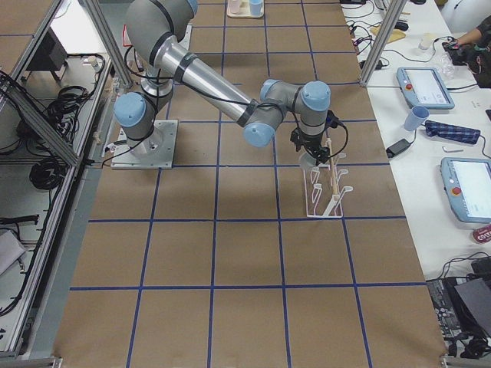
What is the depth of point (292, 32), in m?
1.63
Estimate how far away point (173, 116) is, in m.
1.31
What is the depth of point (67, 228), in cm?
189.3
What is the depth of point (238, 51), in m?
1.54
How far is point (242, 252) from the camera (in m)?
1.00
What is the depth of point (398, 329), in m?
0.88
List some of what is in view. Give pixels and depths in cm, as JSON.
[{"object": "black laptop", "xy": [472, 295], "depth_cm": 88.3}, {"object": "folded blue plaid umbrella", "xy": [445, 130], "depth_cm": 130.9}, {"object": "aluminium frame post", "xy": [391, 18], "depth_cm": 111.3}, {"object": "red round tin", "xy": [481, 235], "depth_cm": 105.2}]
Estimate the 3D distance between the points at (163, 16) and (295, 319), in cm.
93.9
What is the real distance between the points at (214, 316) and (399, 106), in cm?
131.1
